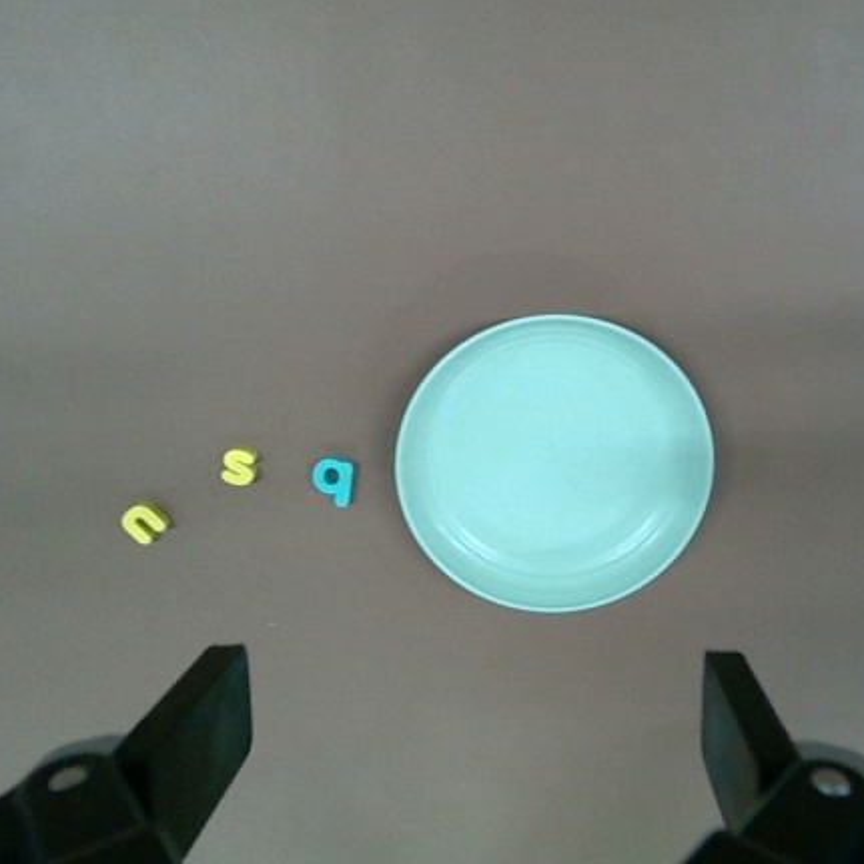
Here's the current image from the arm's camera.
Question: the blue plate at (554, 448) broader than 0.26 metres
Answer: no

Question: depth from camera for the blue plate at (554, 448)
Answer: about 505 millimetres

